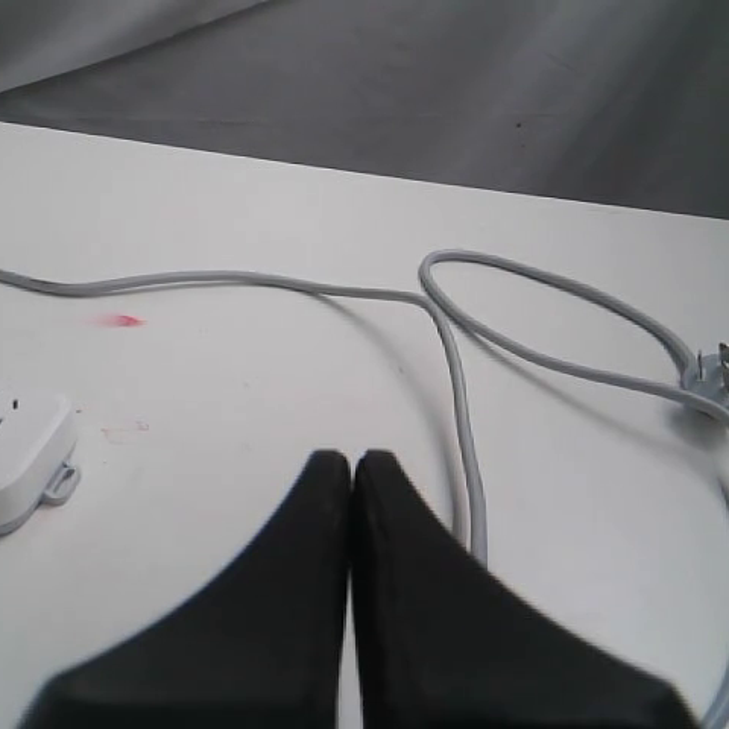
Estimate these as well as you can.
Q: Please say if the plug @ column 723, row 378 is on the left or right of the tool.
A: right
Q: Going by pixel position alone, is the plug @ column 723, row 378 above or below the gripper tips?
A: above
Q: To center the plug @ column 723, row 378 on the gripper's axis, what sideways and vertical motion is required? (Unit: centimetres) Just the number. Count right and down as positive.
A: [21.8, 9.9]
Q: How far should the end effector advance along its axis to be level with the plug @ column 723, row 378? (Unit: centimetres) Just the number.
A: 28.6
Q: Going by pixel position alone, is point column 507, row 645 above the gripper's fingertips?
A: no
